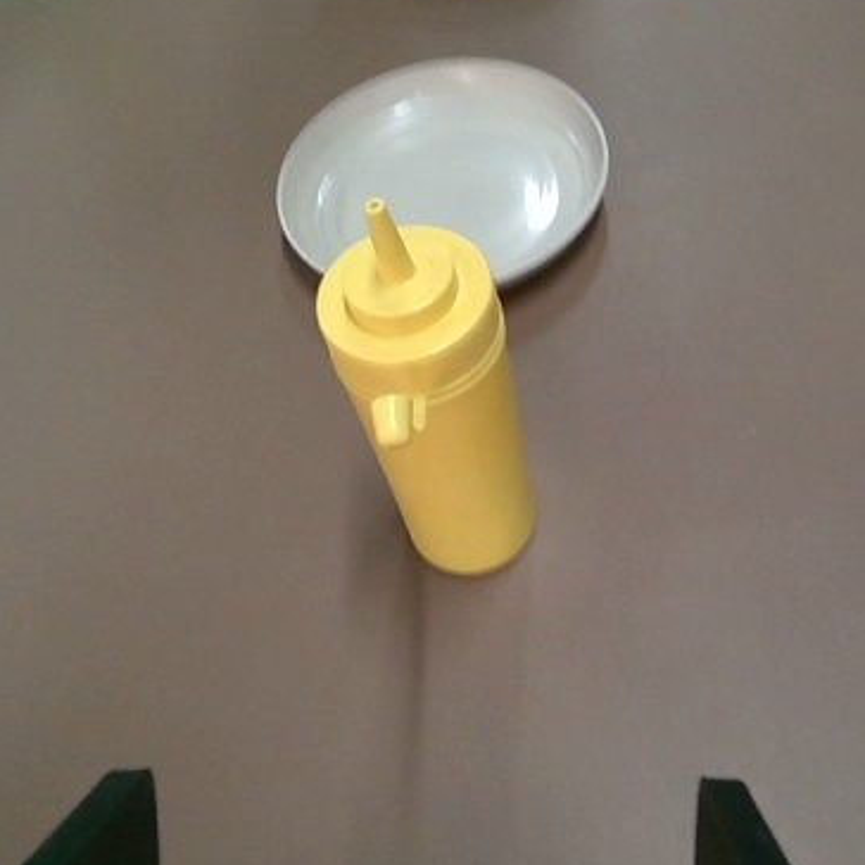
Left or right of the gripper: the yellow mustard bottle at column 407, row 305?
left

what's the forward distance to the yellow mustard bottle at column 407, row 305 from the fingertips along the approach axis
~0.142m

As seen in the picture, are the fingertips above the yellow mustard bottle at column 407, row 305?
no

